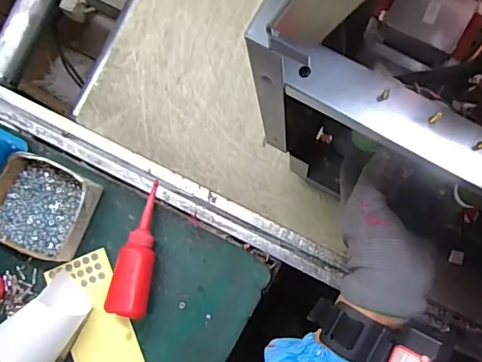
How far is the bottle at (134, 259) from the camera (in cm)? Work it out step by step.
Edges: (156, 180), (119, 316)
Physical span: about 17.3 cm
Apparent span = sqrt((156 - 119)^2 + (316 - 180)^2) = 141 px
Focal length: about 460 px
Distance from the camera = focal length * physical span / apparent span = 460 * 17.3 / 141 = 56.4 cm
